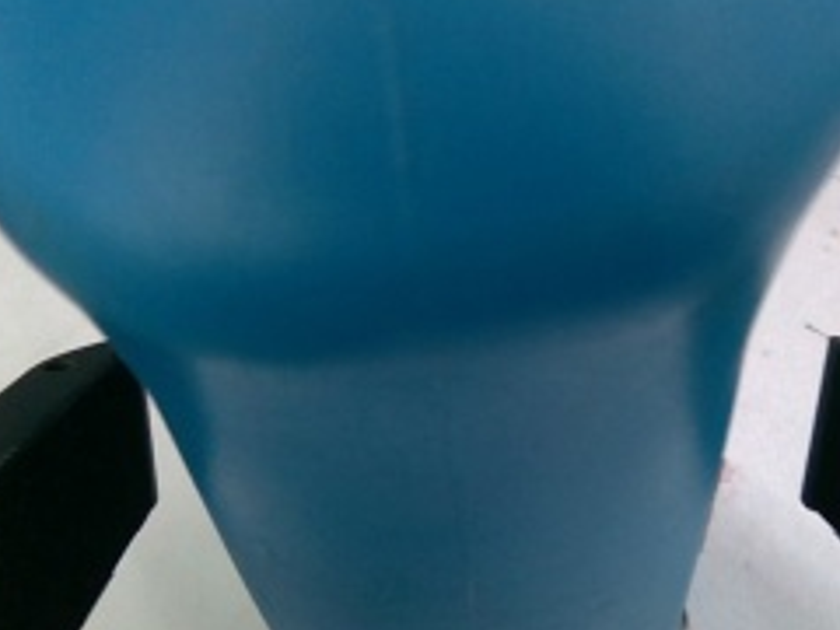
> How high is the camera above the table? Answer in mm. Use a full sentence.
The lens's height over the table is 173 millimeters.
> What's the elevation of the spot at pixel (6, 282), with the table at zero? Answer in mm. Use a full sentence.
The spot at pixel (6, 282) is 0 millimeters above the table.
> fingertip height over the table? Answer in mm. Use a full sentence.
The tool tip's height over the table is 85 millimeters.
